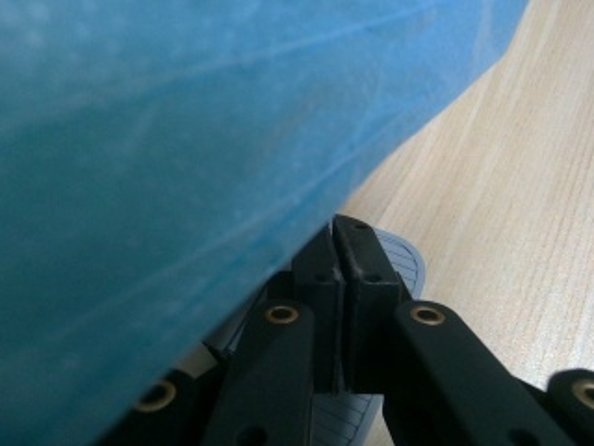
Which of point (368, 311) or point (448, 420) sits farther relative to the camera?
point (368, 311)

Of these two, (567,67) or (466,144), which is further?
(567,67)

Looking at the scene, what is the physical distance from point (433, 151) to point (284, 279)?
0.100m

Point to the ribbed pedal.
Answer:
[398, 255]

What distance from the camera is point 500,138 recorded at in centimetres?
15.6

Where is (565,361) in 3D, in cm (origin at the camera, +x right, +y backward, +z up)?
(7.0, -10.5, -3.6)

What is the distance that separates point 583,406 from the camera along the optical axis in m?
0.049

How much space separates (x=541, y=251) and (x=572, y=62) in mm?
108

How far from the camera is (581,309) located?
0.113 metres

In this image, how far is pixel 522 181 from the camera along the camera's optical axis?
0.467 feet

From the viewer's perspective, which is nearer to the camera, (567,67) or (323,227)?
(323,227)

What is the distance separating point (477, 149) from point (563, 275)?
0.057 meters

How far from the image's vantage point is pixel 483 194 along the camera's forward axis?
0.462 feet

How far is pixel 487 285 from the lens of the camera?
12.0 centimetres

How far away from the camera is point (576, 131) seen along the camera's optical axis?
0.153 meters

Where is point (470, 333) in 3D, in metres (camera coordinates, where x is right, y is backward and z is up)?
(0.026, -0.061, -0.017)

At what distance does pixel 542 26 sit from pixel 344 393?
20.4 cm

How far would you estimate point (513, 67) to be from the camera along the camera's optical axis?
0.594 ft
